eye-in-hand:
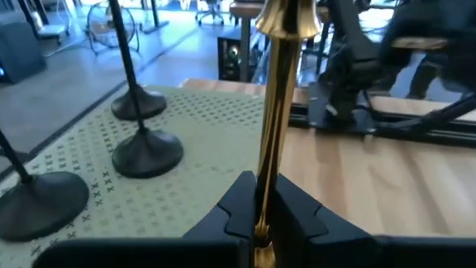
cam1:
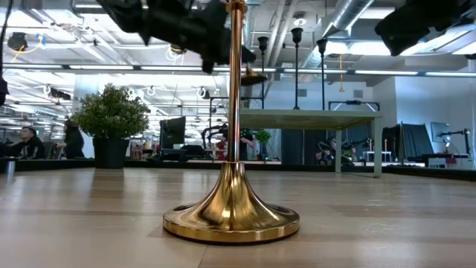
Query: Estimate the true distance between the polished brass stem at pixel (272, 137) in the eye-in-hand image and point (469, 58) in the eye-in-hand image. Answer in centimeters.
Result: 27.2 cm
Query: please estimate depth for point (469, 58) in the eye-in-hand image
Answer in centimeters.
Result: 24.4 cm
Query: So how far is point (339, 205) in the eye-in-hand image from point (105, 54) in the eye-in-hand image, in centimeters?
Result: 368.1 cm
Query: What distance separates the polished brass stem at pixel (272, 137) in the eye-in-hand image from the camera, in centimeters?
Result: 7.5 cm
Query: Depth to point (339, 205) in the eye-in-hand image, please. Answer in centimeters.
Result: 40.2 cm
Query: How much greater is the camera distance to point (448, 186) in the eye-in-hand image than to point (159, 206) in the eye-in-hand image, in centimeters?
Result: 21.0 cm
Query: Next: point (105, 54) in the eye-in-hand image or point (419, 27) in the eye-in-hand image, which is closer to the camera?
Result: point (419, 27) in the eye-in-hand image
